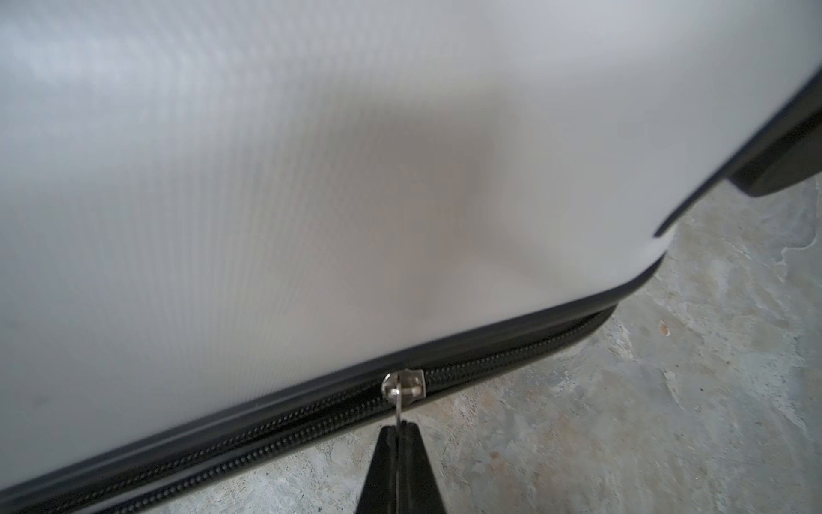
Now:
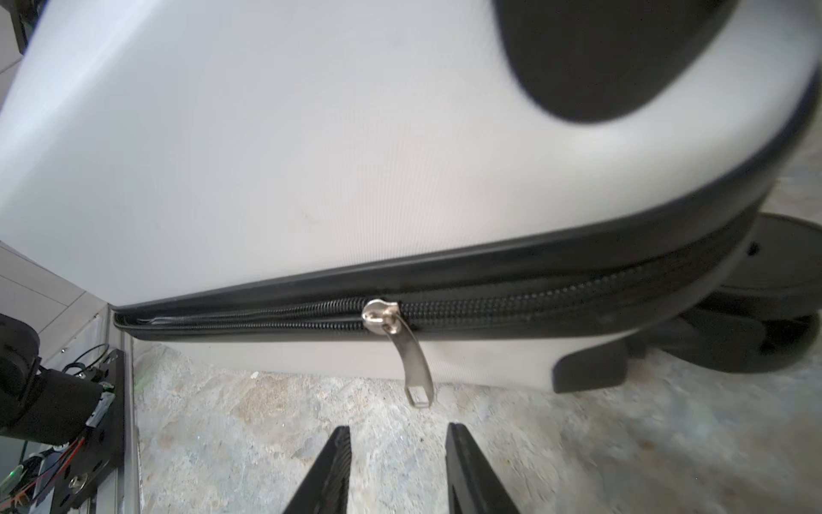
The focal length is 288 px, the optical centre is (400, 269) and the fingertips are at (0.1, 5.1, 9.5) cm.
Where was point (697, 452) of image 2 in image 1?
[521, 452]
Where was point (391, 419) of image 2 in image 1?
[280, 497]
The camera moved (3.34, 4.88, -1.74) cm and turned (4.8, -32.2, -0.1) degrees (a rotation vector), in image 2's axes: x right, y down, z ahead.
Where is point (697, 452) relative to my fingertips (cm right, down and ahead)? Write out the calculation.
Match in image 1: (521, 452)
Lens distortion: small
Without the rotation = (521, 452) rotated by (-4.8, 32.2, 0.1) degrees = (841, 625)
Parallax in y = 625 - 452 = 173 px
Pixels from centre = 625 - 269 = 356 px
Depth = (focal length · move down - pixels from centre · move ahead) / parallax = (288 · 4.88 - 356 · (-1.74)) / 173 = (1405.44 - (-619.44)) / 173 = 2024.88 / 173 = 11.7 cm
Right of the camera ≈ 12.1 cm
Down from the camera ≈ 6.9 cm
Offset = (right, down, depth) - fingertips = (12.1, 6.9, 11.7) - (0.1, 5.1, 9.5) = (12.0, 1.8, 2.2) cm
Would the fingertips close on that exact spot? no
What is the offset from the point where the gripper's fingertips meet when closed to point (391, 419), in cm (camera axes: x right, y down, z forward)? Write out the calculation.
Match in image 1: (280, 497)
Lens distortion: small
Without the rotation = (280, 497) rotated by (-4.8, 32.2, 0.1) degrees = (446, 521)
Parallax in y = 521 - 419 = 102 px
Pixels from centre = 521 - 269 = 252 px
Depth = (focal length · move down - pixels from centre · move ahead) / parallax = (288 · 4.88 - 252 · (-1.74)) / 102 = (1405.44 - (-438.48)) / 102 = 1843.92 / 102 = 18.1 cm
Right of the camera ≈ -0.6 cm
Down from the camera ≈ 8.8 cm
Offset = (right, down, depth) - fingertips = (-0.6, 8.8, 18.1) - (0.1, 5.1, 9.5) = (-0.7, 3.7, 8.6) cm
Would the fingertips close on that exact spot? no
